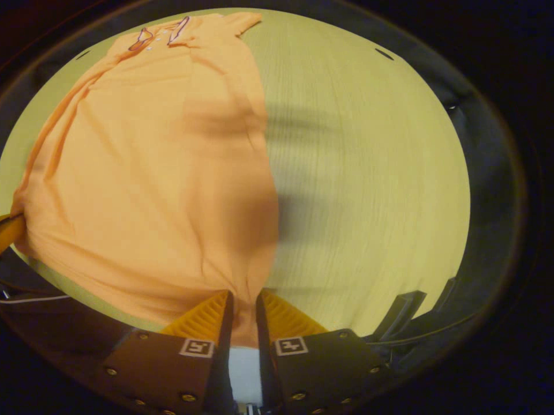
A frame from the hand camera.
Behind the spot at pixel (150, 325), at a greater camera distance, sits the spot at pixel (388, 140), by 49 millimeters.
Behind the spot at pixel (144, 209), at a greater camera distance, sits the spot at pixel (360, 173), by 38 millimeters.
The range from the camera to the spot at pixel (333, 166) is 147 millimeters.
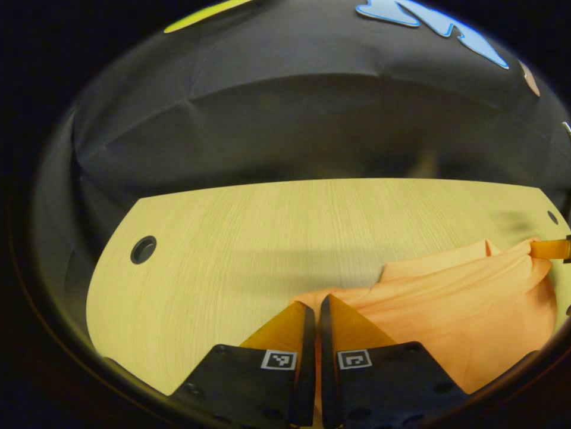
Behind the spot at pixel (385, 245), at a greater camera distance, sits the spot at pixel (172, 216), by 108 millimeters.
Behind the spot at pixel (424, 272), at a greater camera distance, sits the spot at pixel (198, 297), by 34 millimeters.
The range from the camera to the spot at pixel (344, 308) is 116 millimeters.
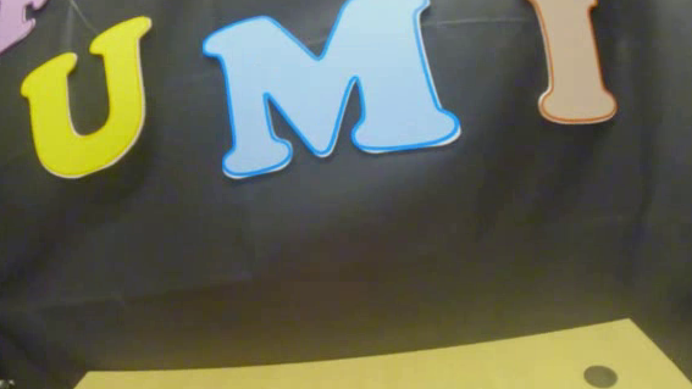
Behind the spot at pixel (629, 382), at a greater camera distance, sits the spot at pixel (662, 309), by 141 millimeters.
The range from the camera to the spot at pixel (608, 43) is 532 millimeters.
